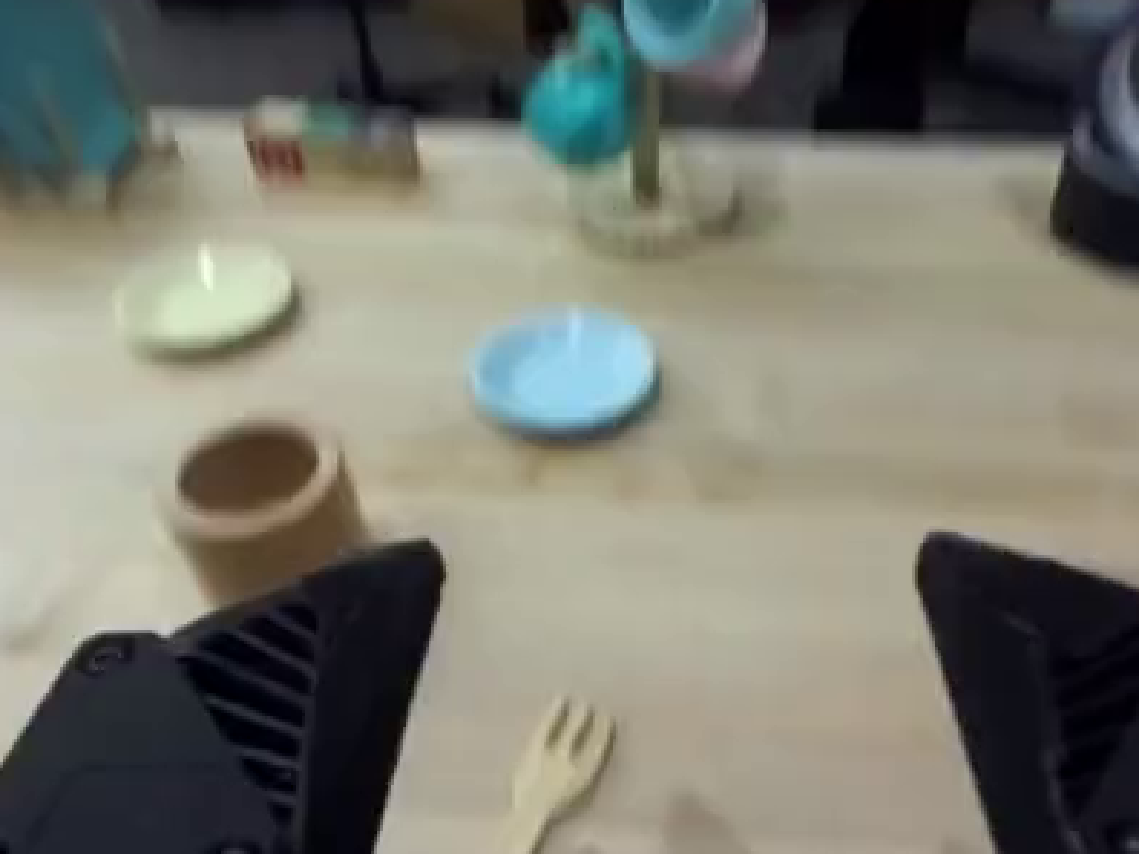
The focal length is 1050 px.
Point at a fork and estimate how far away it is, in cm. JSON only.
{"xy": [565, 754], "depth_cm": 32.2}
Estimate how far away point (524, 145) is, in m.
0.628
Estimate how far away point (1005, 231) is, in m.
0.552
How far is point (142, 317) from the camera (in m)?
0.487
